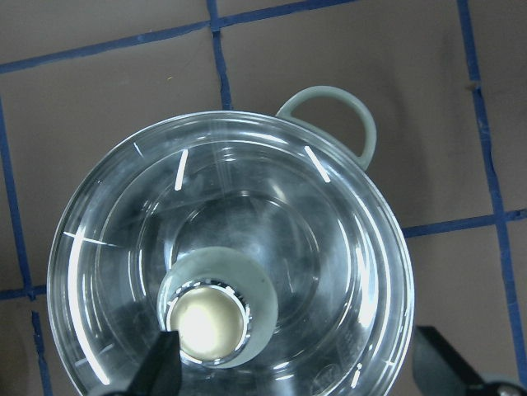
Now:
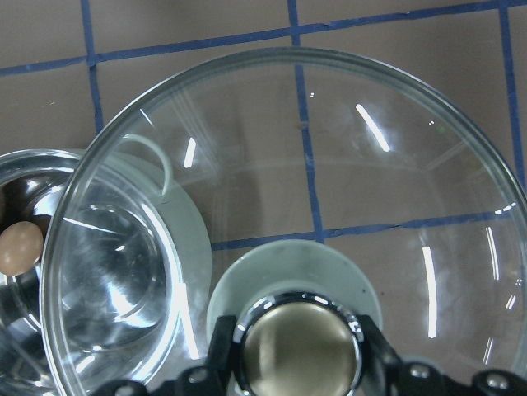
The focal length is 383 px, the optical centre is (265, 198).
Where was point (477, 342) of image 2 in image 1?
out of view
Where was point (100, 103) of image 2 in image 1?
[227, 74]
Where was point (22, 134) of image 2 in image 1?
[135, 116]
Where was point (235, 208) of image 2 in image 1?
[394, 190]
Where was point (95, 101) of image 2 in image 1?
[220, 72]
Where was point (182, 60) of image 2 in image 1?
[323, 18]
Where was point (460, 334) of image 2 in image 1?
out of view
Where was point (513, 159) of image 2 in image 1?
out of view
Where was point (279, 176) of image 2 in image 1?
[447, 148]
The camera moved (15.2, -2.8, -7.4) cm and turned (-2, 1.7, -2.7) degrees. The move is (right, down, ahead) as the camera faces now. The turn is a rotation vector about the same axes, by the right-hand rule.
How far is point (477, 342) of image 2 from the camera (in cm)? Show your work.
Same point in image 1: out of view, so can't triangulate
Depth by eye: about 41.0 cm
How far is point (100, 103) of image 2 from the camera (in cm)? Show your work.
Same point in image 1: (227, 74)
Lens distortion: small
Without the rotation = (227, 74) rotated by (2, -1.7, 2.7) degrees = (221, 57)
Shift in x = 221 - 100 = 121 px
Pixels from centre = 221 - 265 = -44 px
Depth = (focal length * move right - pixels from centre * move ahead) / shift = (383 * 15.2 - (-44) * (-7.4)) / 121 = (5821.6 - 325.6) / 121 = 5496 / 121 = 45.4 cm
